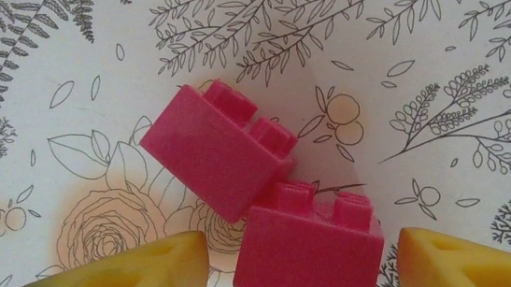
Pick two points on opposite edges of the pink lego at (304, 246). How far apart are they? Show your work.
Physical span ≈ 3.1 cm
Edges: (244, 233), (379, 264)
Span in pixels = √((379 − 244)² + (264 − 233)²) = 139 px
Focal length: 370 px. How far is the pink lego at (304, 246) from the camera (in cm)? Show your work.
Depth = focal length × physical span / span in pixels = 370 × 3.1 / 139 = 8.3 cm
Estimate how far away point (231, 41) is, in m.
0.12
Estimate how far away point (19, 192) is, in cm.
12.8
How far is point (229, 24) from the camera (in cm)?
12.5
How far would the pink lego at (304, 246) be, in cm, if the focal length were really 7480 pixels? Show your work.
Depth = focal length × physical span / span in pixels = 7480 × 3.1 / 139 = 166.8 cm
